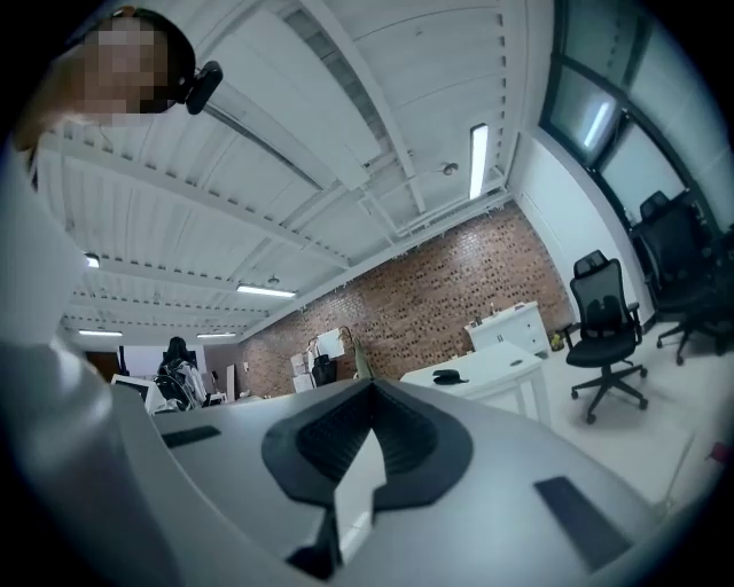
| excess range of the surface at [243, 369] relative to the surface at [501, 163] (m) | 3.03 |
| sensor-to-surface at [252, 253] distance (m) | 2.30 |
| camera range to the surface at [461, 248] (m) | 2.63 |
